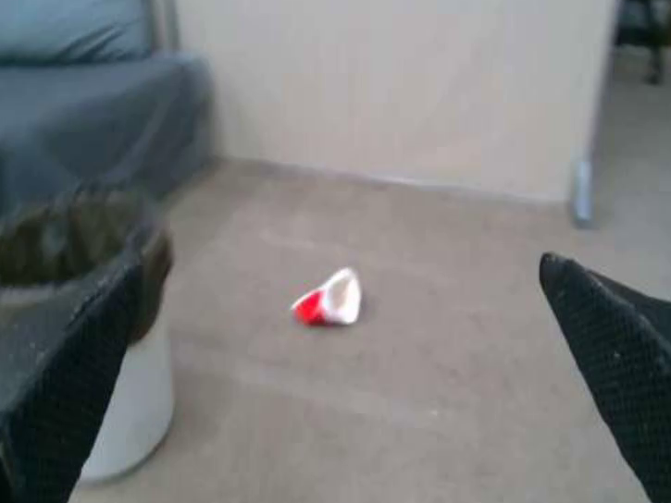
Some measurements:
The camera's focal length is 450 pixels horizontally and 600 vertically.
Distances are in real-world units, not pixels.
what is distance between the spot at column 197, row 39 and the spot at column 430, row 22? Around 0.80 m.
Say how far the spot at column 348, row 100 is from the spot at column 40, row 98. Estimated: 0.89 m.
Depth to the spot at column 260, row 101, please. 1.58 m from the camera.
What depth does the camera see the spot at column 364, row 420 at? That's 0.76 m.
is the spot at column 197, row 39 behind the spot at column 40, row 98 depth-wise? Yes.
